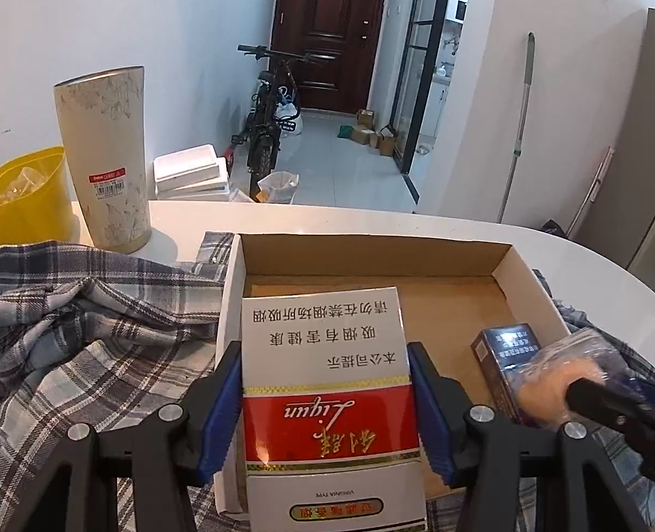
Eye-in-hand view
Question: The surface at (454, 271) is how far from the camera?
A. 52.0 cm
B. 178.8 cm
C. 28.0 cm
D. 96.4 cm
Answer: C

Question: Depth of the red-and-white carton seen at (332, 417) from the viewer?
A. 14.4 cm
B. 9.5 cm
C. 6.3 cm
Answer: B

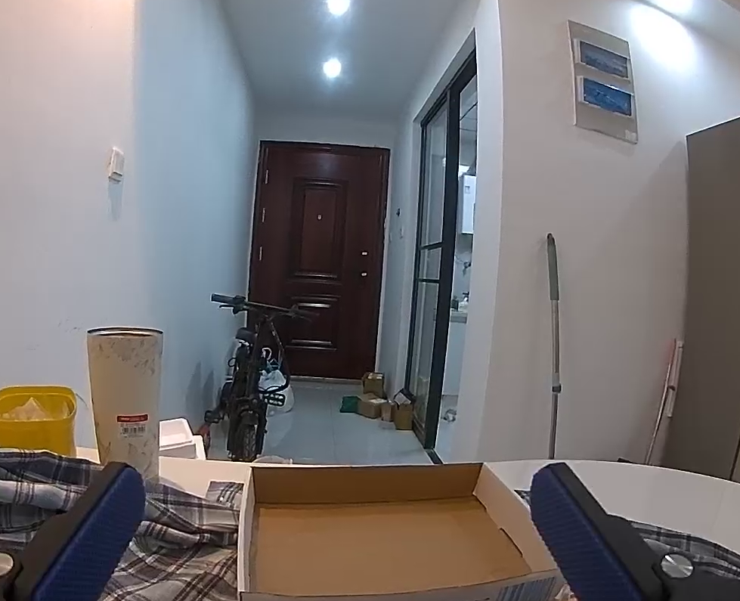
Question: The surface at (696, 173) is how far from the camera?
A. 113.0 cm
B. 161.7 cm
Answer: B

Question: Depth of the shallow cardboard box seen at (383, 535) from the viewer?
A. 17.3 cm
B. 37.1 cm
C. 79.7 cm
D. 8.0 cm
Answer: B

